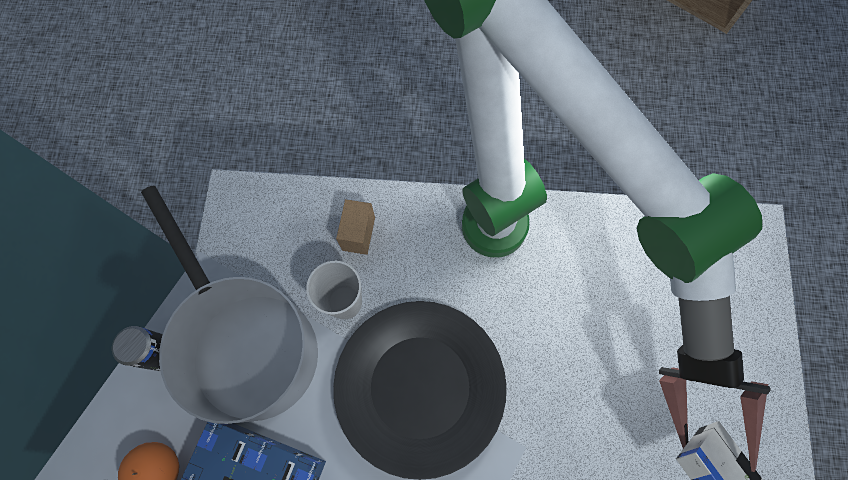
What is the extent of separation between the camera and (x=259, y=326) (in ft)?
3.015

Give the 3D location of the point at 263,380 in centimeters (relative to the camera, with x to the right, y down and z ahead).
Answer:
(-24.7, 21.6, 89.4)

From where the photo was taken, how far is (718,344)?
621 millimetres

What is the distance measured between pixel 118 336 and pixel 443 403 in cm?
46.8

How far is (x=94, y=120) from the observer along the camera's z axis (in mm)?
1996

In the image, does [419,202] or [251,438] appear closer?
[251,438]

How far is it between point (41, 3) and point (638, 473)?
8.113 feet

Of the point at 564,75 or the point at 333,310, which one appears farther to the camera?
the point at 333,310

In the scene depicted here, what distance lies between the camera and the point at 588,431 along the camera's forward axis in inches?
34.32

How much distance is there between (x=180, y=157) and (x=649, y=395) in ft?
5.434

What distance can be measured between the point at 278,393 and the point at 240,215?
30.4 centimetres

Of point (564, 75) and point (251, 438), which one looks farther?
point (251, 438)

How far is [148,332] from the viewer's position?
2.609 ft

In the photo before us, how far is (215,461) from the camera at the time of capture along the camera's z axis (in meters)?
0.805

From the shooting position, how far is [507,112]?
658mm

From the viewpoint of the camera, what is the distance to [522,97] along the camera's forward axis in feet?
6.567

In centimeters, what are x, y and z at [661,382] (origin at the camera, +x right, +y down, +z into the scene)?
(27.8, 16.7, 68.1)
